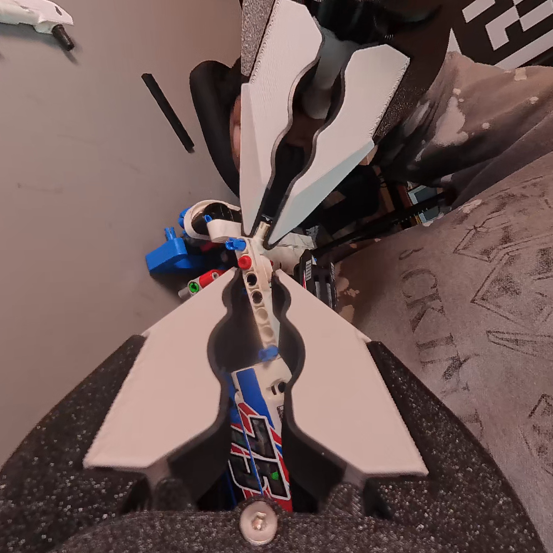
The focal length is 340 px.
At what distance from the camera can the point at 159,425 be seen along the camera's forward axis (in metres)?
0.067

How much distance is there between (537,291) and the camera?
234mm

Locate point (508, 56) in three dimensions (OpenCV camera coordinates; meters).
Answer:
(0.349, -0.329, 0.566)

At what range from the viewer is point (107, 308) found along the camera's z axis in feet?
0.433

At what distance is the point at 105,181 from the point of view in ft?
0.518

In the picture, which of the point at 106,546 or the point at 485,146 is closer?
the point at 106,546

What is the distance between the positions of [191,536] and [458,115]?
0.400 m

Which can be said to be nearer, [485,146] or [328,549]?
[328,549]

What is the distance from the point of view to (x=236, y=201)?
25.9 cm

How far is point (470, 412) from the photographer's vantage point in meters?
0.229

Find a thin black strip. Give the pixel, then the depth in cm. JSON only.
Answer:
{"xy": [167, 113], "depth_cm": 22.1}

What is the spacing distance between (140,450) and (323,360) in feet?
0.159

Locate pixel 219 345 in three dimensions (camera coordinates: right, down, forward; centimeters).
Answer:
(-1.7, 2.1, 9.6)

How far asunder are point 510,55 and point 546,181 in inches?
16.33

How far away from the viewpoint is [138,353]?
8.6cm

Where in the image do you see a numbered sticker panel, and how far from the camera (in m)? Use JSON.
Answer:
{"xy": [258, 448], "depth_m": 0.126}

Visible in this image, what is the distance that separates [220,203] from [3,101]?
0.091 metres

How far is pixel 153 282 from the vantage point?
0.158m
